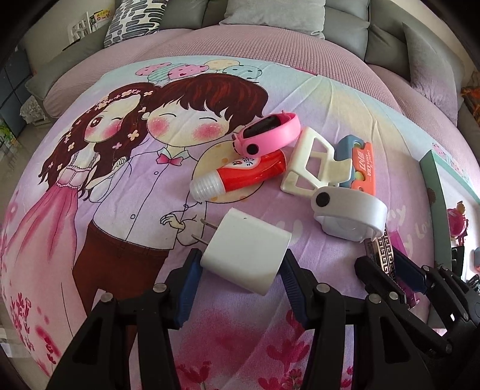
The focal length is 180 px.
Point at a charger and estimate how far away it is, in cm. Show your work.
Location: (245, 251)
Edge pixels: (224, 278), (251, 216)
Size in the image = √((251 - 224)² + (278 - 216)²) = 68 px
Real size ≈ 3.9 cm
Depth = focal length × real size / size in the image = 180 × 3.9 / 68 = 10.3 cm
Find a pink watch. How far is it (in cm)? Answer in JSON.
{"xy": [275, 130], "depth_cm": 12.1}
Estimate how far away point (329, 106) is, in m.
0.191
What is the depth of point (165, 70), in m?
0.223
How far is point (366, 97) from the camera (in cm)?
22.5
